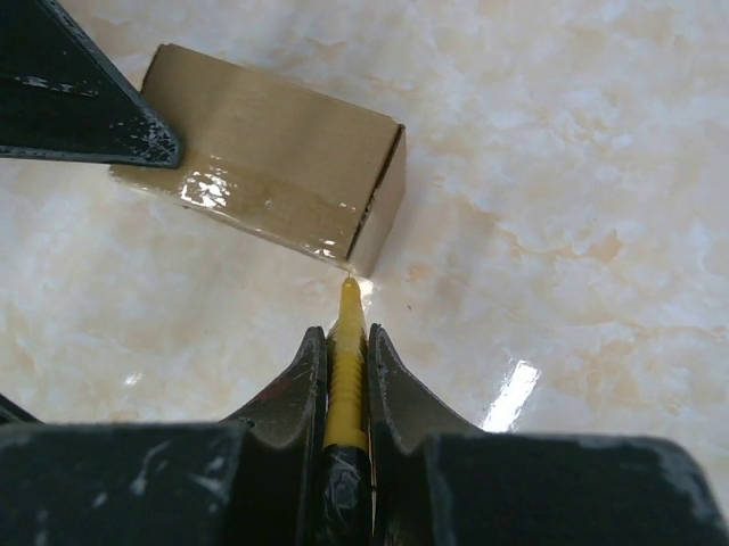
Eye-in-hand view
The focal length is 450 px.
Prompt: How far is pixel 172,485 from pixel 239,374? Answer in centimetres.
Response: 26.1 cm.

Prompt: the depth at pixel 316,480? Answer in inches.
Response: 3.3 in.

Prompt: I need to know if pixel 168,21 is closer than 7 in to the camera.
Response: No.

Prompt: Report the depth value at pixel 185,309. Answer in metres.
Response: 0.286 m.

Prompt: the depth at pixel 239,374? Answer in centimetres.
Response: 28.0 cm.

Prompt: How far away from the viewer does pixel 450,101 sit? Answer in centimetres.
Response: 27.8 cm.

